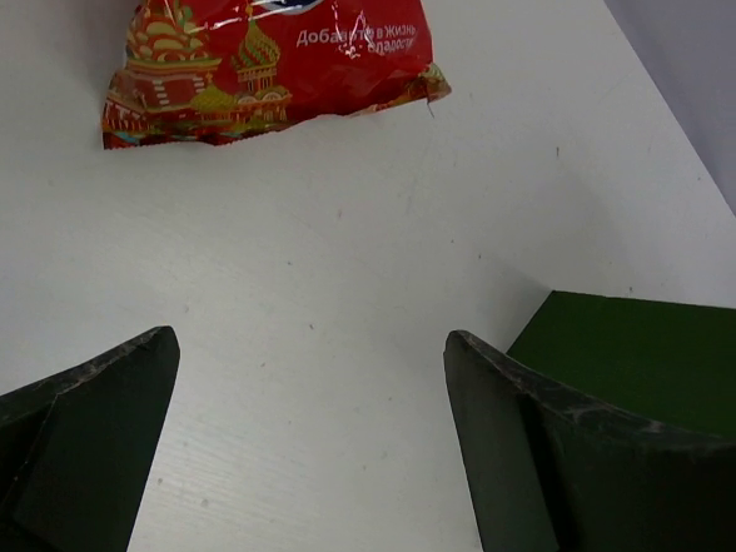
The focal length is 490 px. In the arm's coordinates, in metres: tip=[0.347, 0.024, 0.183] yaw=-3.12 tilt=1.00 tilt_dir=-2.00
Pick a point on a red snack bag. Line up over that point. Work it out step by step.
Red snack bag: at (233, 60)
Going straight down, the gripper lands at: (161, 306)
Gap right in the image ~ 0.014 m
Gap up in the image ~ 0.120 m
Image right, in the arm's axes = (cos(yaw), sin(yaw)) = (cos(-3.12), sin(-3.12)) = (-1.000, -0.022)
Image up, in the arm's axes = (-sin(yaw), cos(yaw)) = (0.022, -1.000)
Move = gap right * image right + gap up * image up = 0.014 * (-1.000, -0.022) + 0.120 * (0.022, -1.000) = (-0.011, -0.120) m
New position = tip + move = (0.347, 0.024) + (-0.011, -0.120) = (0.336, -0.096) m
Length of the move = sqrt((-0.011)**2 + (-0.120)**2) = 0.121 m
Lined up to begin with (within 0.02 m)? 0.121 >= 0.02, so no
